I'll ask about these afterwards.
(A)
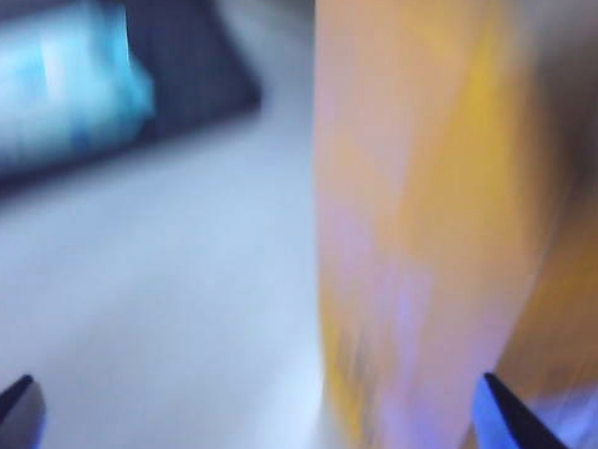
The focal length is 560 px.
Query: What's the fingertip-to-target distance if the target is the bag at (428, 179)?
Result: 0.059 m from the fingertips.
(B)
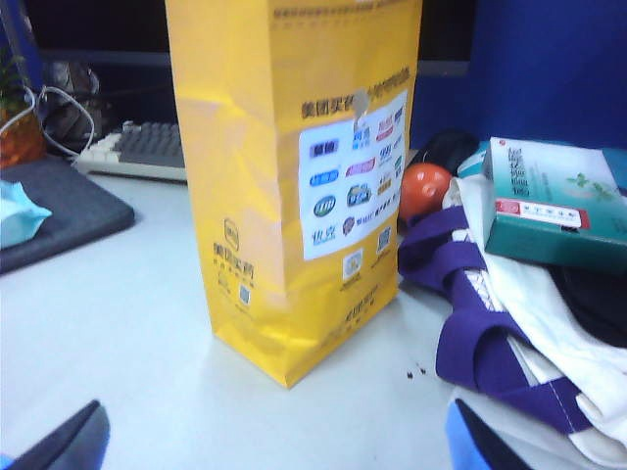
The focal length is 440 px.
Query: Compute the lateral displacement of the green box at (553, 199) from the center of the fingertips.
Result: 0.197 m to the right or so.
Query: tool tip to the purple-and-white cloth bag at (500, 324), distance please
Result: It measures 0.240 m.
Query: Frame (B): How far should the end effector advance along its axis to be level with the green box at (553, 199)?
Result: Roughly 0.272 m ahead of the tips.
